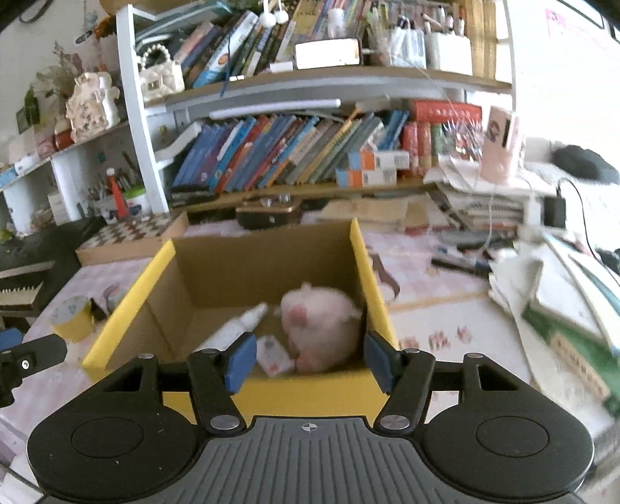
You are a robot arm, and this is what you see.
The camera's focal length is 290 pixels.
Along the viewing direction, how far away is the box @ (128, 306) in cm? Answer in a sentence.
The box @ (128, 306) sits about 24.3 cm away.
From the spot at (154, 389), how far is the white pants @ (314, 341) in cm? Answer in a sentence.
I don't see any white pants in this image.
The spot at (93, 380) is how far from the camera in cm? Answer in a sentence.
Its depth is about 17.1 cm.
